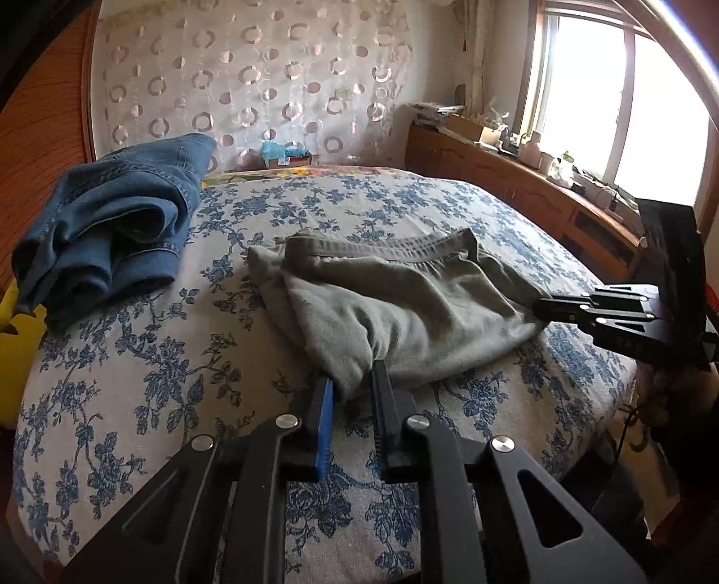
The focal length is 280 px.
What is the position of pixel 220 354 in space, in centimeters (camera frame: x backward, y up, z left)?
(-15.1, -3.0, 7.9)

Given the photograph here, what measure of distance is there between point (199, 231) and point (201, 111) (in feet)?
5.63

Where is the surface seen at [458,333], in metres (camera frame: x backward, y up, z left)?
(-0.143, -0.016, -0.057)

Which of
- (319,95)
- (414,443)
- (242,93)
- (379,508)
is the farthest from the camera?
(319,95)

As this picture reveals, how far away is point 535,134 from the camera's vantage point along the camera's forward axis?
116.3 centimetres

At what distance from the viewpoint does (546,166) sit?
1.17m

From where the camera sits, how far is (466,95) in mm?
1509

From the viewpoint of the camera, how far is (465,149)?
1437 mm

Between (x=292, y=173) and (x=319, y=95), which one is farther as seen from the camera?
(x=319, y=95)

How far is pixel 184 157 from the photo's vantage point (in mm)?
222

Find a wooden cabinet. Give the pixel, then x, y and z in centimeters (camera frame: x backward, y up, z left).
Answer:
(517, 189), at (-120.0, 60.4, -87.2)

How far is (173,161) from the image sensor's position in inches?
8.38

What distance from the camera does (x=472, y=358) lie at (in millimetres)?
143

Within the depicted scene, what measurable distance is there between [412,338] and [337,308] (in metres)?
0.04

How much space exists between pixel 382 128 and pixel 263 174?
116.5cm

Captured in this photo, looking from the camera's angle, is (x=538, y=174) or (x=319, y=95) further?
(x=319, y=95)

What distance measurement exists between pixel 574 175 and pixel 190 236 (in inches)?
70.25

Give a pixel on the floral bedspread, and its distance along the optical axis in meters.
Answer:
(135,360), 0.136 meters

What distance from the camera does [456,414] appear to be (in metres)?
0.14
